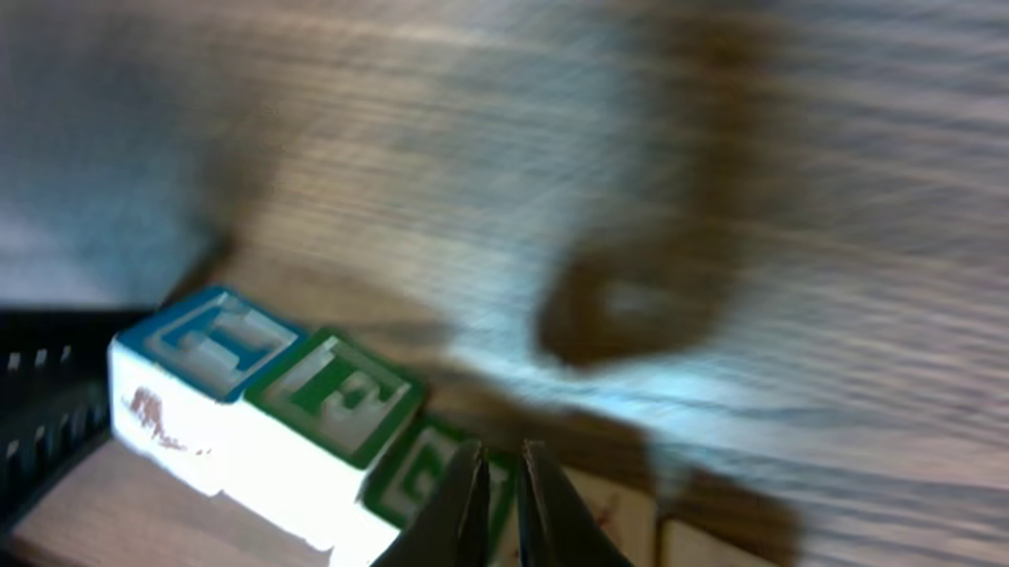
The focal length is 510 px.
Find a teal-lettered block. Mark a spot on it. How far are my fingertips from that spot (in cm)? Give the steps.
Where the fingertips would meet: at (498, 469), depth ≈ 9.5 cm
Teal-lettered block: at (331, 407), depth ≈ 10.8 cm
Ahead = object depth - fingertip depth = 10.8 - 9.5 = 1.3 cm
Right of the fingertips ≈ -3.5 cm
Down from the fingertips ≈ -0.8 cm
Straight-line distance = √(ahead² + right² + down²) = √(1.3² + (-3.5)² + (-0.8)²) = 3.8 cm
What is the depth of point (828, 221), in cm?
8.1
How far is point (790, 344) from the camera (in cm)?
9.1
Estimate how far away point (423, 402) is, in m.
0.124
